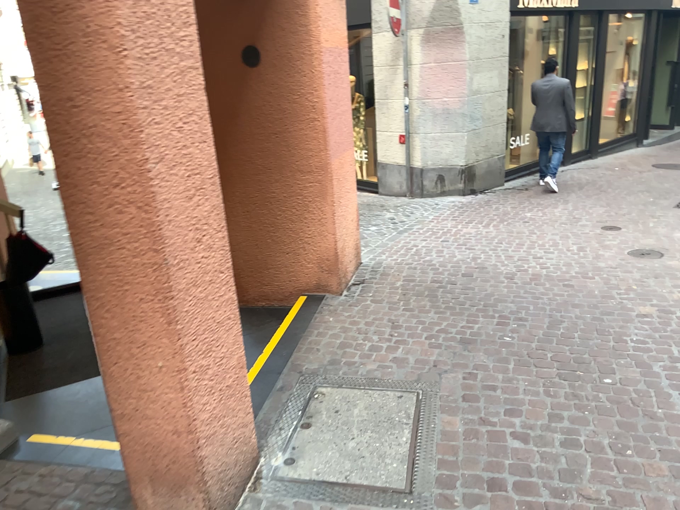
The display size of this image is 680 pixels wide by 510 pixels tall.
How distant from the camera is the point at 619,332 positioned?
3482 mm

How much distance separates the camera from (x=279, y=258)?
432 cm

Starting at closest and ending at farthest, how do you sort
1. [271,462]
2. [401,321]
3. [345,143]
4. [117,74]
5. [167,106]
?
1. [117,74]
2. [167,106]
3. [271,462]
4. [401,321]
5. [345,143]

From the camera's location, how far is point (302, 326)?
3.72 m

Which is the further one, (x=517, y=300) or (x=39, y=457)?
(x=517, y=300)

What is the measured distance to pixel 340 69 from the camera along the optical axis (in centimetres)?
406

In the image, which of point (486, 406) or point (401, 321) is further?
point (401, 321)

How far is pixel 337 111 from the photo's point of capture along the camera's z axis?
13.4 feet

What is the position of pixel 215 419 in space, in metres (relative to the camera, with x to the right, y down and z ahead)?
(-0.42, 0.57, 1.96)

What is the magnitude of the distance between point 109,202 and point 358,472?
1.43m

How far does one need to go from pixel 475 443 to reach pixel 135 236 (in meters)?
1.67

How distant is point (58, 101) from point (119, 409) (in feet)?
3.32

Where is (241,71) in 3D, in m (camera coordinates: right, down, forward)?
(-0.64, -1.27, 3.89)

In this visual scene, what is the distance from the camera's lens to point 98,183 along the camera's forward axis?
1.63 m

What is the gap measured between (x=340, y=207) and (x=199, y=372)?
8.37 feet

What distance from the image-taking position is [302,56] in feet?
12.3

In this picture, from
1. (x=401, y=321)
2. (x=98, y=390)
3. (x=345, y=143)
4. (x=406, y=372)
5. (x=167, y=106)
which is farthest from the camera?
(x=345, y=143)

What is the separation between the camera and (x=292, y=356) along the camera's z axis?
332 centimetres

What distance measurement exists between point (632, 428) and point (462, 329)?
1.24 metres

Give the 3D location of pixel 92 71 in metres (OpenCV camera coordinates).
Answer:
(-0.65, -0.50, 1.52)

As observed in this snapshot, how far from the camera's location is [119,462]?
7.84 feet

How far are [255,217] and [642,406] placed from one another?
2783 millimetres

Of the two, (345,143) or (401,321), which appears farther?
(345,143)
